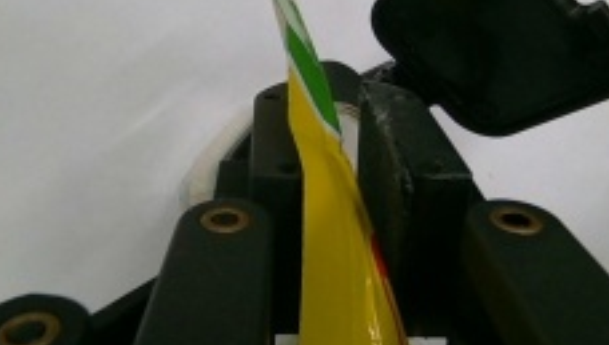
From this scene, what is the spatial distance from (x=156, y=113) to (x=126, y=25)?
45mm

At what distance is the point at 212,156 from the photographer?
0.914 feet

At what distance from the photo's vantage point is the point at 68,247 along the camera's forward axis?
0.252 meters

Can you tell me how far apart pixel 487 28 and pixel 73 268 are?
195 mm

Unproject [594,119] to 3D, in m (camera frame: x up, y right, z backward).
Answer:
(0.036, 0.191, -0.390)

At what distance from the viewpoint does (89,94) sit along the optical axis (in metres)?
0.262

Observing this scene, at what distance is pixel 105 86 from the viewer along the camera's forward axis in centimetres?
26.5

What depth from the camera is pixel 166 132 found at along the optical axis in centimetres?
27.5

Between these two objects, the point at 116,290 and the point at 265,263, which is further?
the point at 116,290

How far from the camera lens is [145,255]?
26.6cm

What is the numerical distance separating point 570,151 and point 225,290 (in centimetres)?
36.2

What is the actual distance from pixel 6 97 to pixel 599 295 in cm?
24.9

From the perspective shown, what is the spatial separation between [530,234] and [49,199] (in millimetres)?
225

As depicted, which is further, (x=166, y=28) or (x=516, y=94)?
(x=166, y=28)

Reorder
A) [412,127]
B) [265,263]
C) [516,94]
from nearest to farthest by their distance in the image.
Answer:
[265,263] → [412,127] → [516,94]

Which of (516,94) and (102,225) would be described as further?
(102,225)

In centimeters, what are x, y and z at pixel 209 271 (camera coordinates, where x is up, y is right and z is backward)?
(-1.1, -1.1, -6.7)

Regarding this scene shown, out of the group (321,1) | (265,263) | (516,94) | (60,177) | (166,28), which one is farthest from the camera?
(321,1)

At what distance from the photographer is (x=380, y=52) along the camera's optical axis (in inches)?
12.98

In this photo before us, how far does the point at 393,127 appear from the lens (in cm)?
9.6

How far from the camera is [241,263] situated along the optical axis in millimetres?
69

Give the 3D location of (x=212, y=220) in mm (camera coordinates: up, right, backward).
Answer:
(-6, -12, -78)

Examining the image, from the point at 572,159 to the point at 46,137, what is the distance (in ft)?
1.026
